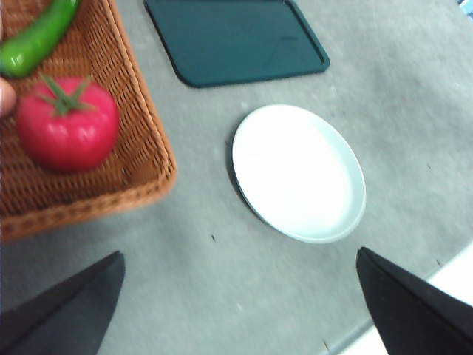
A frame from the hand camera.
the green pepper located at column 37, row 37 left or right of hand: left
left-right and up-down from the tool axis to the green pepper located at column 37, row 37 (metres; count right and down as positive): -0.202, -0.085
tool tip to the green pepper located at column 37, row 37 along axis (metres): 0.253
